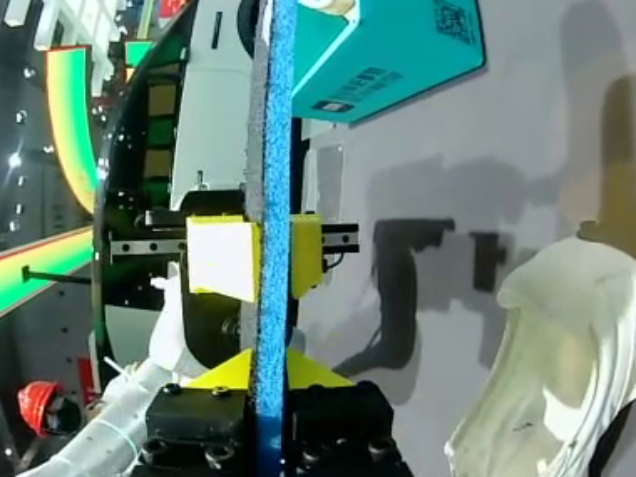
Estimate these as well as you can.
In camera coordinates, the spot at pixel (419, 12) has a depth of 0.26 meters.
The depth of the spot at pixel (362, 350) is 0.55 meters.
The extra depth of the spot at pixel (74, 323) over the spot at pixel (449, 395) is 5.34 meters.
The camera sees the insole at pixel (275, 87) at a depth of 0.08 meters.
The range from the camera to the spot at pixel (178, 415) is 0.07 meters.
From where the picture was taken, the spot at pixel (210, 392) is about 0.08 meters away.
